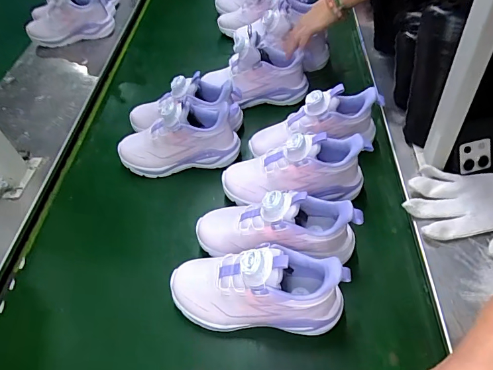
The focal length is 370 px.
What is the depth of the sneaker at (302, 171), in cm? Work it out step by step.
Opposite edges: (221, 177), (362, 171)
Physical size across the view ≈ 20.9 cm
Apparent size = sqrt((362 - 221)^2 + (177 - 171)^2) = 141 px
Distance from the camera = focal length * physical size / apparent size = 370 * 20.9 / 141 = 54.8 cm
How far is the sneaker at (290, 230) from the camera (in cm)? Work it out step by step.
Opposite edges: (195, 228), (355, 236)
Physical size across the view ≈ 21.1 cm
Apparent size = sqrt((355 - 195)^2 + (236 - 228)^2) = 160 px
Distance from the camera = focal length * physical size / apparent size = 370 * 21.1 / 160 = 48.8 cm
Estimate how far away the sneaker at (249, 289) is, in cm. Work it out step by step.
Opposite edges: (169, 283), (342, 292)
Physical size across the view ≈ 20.2 cm
Apparent size = sqrt((342 - 169)^2 + (292 - 283)^2) = 173 px
Distance from the camera = focal length * physical size / apparent size = 370 * 20.2 / 173 = 43.2 cm
